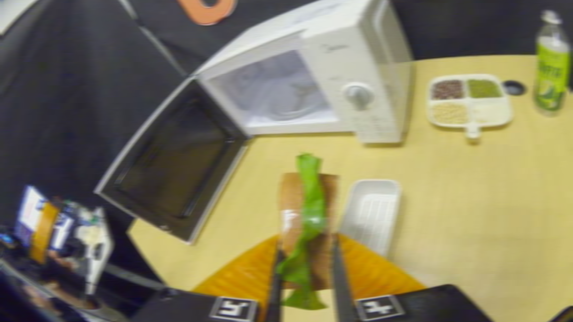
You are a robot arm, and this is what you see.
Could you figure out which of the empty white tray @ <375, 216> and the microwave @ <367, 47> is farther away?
The farther one is the empty white tray.
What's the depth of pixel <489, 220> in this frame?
It's about 206 millimeters away.
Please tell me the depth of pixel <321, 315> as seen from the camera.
Pixel <321, 315> sits about 248 millimeters away.
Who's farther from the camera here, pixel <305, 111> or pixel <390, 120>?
Pixel <305, 111> is further.
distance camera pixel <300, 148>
It's roughly 506 millimeters from the lens.
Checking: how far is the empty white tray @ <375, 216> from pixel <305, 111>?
Around 317 millimeters, point to point.
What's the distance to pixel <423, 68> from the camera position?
I'd estimate 472 millimeters.
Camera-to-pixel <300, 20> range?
Maybe 327 millimeters.
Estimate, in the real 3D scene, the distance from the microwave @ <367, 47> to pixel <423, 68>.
356 millimeters or so.
